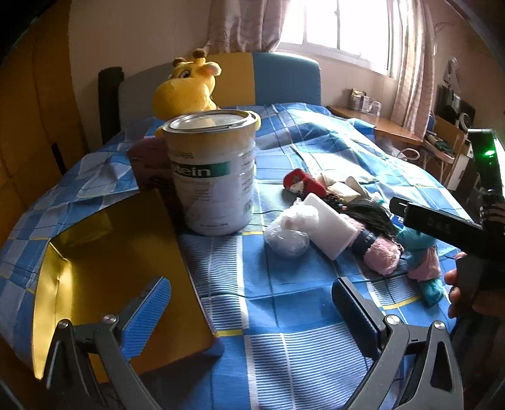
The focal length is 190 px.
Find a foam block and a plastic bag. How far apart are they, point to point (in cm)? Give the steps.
Foam block: at (334, 234), depth ≈ 25.2 cm
Plastic bag: at (288, 235), depth ≈ 24.8 cm
Offset in the image plane ≈ 6.7 cm
Depth offset = 25.2 - 24.8 = 0.4 cm
Straight-line distance = sqrt(offset in the image plane^2 + depth offset^2) = sqrt(6.7^2 + 0.4^2) = 6.7 cm
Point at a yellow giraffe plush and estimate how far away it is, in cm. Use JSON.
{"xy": [186, 91], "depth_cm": 23.8}
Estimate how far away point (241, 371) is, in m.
0.153
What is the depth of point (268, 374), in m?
0.149
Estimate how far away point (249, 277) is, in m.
0.240
